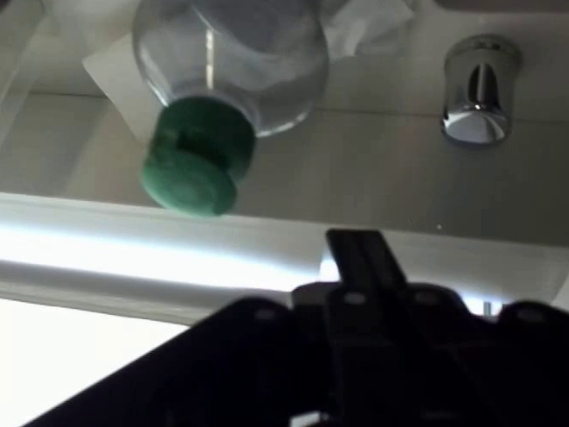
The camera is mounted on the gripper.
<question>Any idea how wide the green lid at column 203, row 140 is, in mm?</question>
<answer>Roughly 28mm.</answer>
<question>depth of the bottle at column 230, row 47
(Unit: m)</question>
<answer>Roughly 0.188m.</answer>
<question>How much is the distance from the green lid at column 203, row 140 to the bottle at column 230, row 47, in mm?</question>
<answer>Around 32mm.</answer>
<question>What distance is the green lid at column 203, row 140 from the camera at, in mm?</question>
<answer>Looks like 176mm.</answer>
